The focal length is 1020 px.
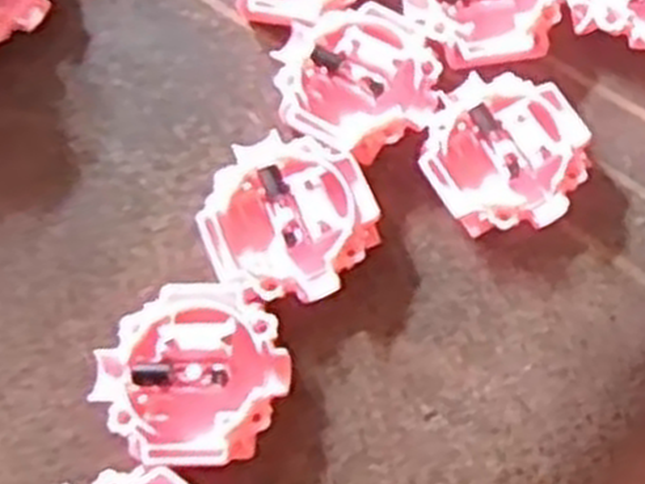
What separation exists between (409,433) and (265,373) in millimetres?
47

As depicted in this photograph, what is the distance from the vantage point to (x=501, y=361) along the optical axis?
0.316 metres

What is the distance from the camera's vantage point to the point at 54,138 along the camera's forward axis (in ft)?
1.189

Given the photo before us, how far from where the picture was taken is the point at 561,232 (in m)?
0.325

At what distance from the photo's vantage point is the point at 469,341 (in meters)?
0.319

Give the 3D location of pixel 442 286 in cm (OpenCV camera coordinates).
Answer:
(3.9, 1.4, 32.6)

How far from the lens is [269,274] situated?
32.5 cm

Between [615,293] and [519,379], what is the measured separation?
42 mm

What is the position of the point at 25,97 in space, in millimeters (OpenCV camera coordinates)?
(-99, -50, 368)

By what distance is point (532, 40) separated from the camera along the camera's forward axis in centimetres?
34.0

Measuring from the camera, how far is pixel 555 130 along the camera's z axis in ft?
1.069

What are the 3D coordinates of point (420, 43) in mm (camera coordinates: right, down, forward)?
(34, -68, 342)

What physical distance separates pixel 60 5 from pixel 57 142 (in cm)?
5.2

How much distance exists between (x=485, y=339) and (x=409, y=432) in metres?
0.037

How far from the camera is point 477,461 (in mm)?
308

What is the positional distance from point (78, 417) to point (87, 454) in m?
0.013

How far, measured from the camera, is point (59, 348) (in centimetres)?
33.8

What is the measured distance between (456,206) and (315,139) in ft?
0.171
